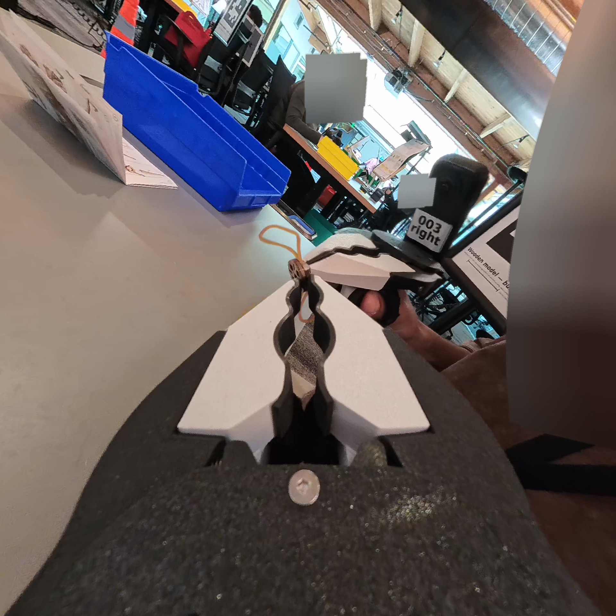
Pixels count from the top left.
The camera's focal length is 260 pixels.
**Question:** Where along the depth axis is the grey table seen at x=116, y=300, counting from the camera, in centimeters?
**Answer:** 22 cm

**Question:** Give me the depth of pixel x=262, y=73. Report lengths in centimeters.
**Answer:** 304 cm

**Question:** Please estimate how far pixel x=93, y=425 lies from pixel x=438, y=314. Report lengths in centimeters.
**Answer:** 378 cm

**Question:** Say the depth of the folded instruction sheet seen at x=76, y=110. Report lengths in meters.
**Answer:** 0.26 m

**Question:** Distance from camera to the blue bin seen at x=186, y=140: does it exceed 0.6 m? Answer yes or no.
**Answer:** no

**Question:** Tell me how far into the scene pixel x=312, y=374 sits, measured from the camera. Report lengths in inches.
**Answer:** 13 in

